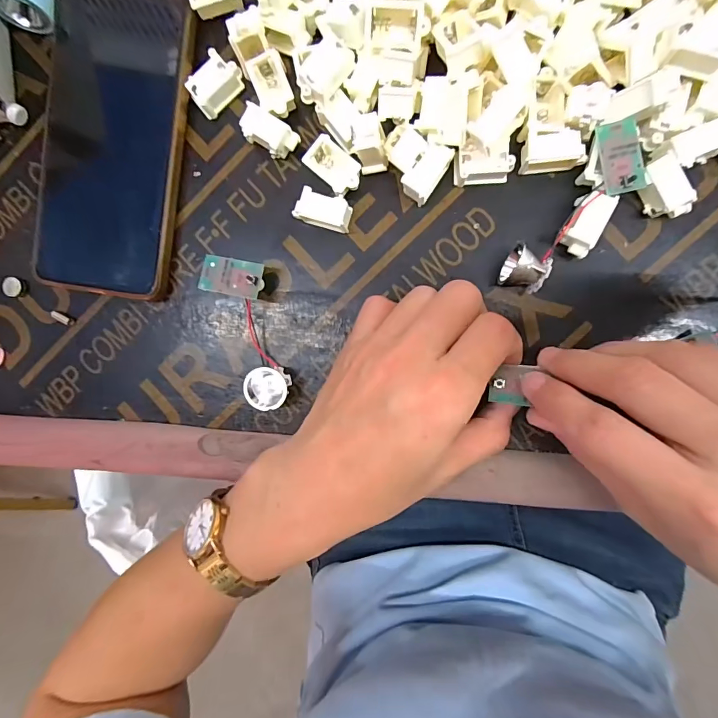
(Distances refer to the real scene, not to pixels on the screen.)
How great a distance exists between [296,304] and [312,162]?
0.241 ft

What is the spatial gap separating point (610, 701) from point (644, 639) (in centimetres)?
15.5

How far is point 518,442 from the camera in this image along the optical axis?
21.6 centimetres

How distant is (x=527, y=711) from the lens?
0.20 m

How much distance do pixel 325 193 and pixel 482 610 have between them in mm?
310

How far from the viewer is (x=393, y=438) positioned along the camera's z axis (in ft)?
0.53

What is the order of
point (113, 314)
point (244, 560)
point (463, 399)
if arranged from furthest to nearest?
point (113, 314)
point (244, 560)
point (463, 399)

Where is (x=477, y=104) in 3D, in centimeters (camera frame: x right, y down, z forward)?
(5.7, -12.2, 19.2)

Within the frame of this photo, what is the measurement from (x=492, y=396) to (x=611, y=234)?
0.342 ft

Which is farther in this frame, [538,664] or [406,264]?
[538,664]

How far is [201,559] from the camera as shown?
18.7cm

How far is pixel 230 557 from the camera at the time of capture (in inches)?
7.23

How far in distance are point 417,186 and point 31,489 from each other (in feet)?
4.57

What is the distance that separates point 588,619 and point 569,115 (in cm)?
35.2

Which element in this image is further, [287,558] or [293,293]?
[293,293]

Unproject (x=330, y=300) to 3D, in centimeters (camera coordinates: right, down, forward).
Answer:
(-1.6, -3.2, 22.1)

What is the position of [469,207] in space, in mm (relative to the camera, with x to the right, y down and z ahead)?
(58, -80, 212)

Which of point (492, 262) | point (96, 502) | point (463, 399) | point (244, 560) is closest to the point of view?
point (463, 399)

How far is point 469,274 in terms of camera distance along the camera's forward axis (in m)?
0.21

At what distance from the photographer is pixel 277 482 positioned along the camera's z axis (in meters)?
0.18

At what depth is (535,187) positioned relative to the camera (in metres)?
0.21

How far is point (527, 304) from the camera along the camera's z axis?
212mm

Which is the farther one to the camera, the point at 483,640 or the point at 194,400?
the point at 483,640
